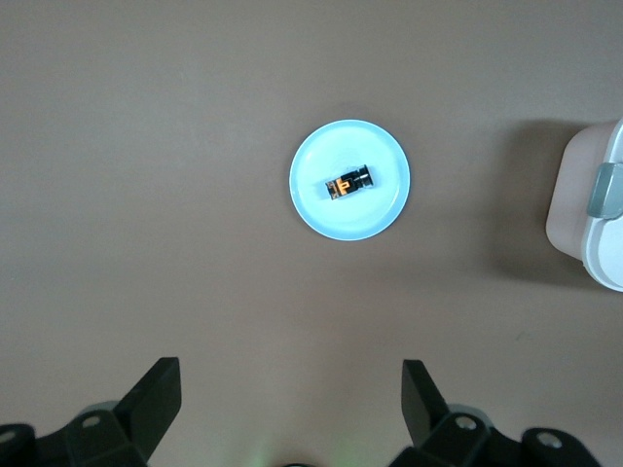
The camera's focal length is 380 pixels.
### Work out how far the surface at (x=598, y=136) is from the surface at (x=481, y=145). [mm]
Roughly 147 mm

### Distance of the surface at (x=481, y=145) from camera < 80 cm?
Yep

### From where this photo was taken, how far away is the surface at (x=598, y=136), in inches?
Roughly 19.3 in

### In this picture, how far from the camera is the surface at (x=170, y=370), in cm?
Roughly 14.1 cm

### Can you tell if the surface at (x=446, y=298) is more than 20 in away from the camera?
Yep

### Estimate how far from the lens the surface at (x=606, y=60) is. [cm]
Roughly 55.7 cm

